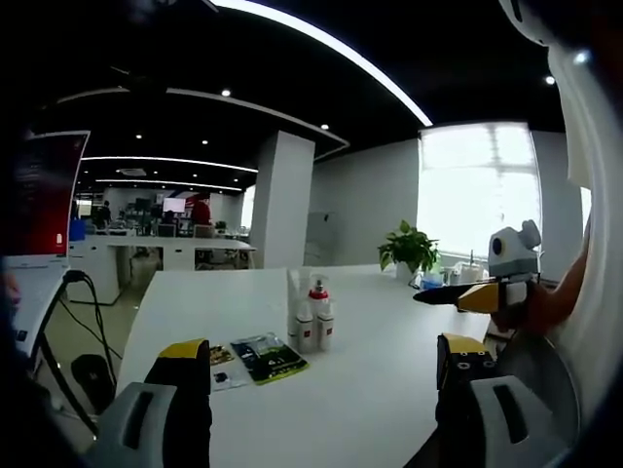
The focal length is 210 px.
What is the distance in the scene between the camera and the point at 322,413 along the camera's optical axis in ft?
0.726

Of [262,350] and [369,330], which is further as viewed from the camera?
[369,330]

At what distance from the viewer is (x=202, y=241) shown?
2562 mm

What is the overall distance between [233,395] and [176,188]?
608.9 cm

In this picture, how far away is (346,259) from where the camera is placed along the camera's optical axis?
3299 millimetres

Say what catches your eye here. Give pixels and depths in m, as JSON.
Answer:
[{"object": "upright white skincare bottles", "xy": [310, 317], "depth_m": 0.395}]

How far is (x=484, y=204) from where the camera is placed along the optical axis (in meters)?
1.793

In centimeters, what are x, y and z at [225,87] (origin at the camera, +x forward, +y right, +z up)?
(176.8, -117.8, 197.0)

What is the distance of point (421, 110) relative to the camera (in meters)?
1.749

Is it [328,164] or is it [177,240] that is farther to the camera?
[328,164]

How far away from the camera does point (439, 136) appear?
2.170 metres

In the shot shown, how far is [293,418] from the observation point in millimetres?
205

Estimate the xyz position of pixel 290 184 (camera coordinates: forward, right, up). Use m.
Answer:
(2.859, -0.434, 0.894)

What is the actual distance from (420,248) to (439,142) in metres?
2.014

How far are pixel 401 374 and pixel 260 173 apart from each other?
320.9 centimetres

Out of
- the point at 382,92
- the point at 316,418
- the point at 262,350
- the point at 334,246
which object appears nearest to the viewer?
the point at 316,418

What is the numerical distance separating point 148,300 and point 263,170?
280.3cm

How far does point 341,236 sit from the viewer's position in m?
3.406
